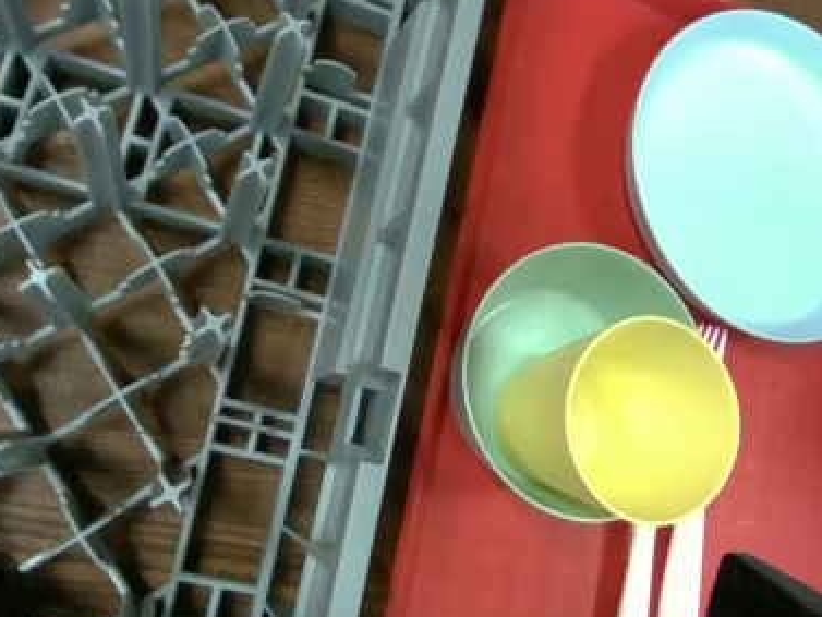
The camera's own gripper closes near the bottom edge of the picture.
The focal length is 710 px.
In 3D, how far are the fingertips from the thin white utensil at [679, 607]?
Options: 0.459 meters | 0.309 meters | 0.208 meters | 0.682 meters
0.309 meters
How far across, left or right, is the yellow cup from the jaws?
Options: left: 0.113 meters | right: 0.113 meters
right: 0.113 meters
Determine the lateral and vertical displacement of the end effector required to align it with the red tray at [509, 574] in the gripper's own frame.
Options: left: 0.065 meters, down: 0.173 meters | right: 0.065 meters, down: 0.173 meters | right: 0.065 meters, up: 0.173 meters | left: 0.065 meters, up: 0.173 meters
right: 0.065 meters, down: 0.173 meters
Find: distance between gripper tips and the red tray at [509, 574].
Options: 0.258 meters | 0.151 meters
0.258 meters
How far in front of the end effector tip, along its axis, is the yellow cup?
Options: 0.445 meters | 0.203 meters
0.203 meters
